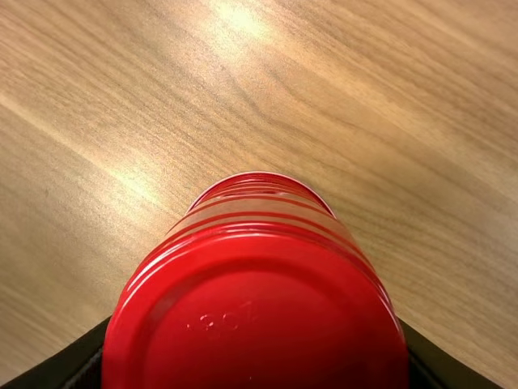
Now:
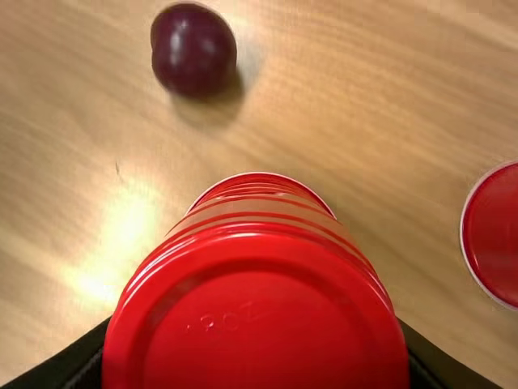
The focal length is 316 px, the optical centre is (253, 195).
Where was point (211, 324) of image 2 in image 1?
moved
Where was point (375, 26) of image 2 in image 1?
[478, 238]
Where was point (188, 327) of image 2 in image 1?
moved
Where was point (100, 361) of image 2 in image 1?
on the gripper
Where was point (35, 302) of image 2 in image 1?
out of view
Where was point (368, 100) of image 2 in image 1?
[456, 330]
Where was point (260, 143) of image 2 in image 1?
hidden
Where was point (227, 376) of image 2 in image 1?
moved
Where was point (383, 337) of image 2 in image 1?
on the gripper
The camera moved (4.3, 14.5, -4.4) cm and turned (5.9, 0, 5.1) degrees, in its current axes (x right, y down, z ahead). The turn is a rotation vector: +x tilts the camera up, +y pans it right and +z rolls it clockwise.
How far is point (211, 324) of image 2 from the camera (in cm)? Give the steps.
Same point in image 1: it moved, so can't triangulate
Depth by eye ≈ 6.6 cm
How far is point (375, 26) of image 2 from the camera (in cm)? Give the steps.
Same point in image 1: (478, 238)
Lens distortion: small
Without the rotation = (478, 238) rotated by (-5.9, 0, -5.1) degrees = (486, 251)
Disparity in y = 251 - 26 = 225 px
Pixels from centre = 251 - 195 = 56 px
Depth = (focal length * move down - pixels from centre * move ahead) / disparity = (316 * 14.5 - 56 * (-4.4)) / 225 = (4582 - (-246.4)) / 225 = 4828.4 / 225 = 21.5 cm
